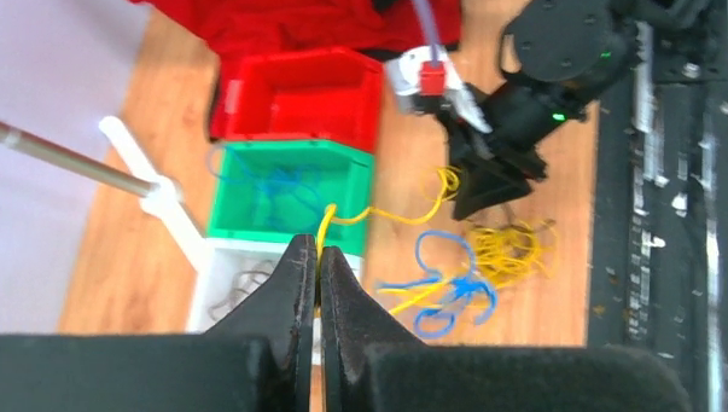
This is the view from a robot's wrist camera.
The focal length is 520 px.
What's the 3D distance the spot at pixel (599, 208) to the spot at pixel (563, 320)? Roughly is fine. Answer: about 12 cm
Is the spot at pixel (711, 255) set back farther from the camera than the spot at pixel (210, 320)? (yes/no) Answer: no
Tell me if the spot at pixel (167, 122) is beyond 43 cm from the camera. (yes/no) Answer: yes
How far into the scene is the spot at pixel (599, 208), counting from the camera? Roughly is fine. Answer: about 56 cm
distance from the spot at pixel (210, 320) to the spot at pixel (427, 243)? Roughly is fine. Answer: about 27 cm
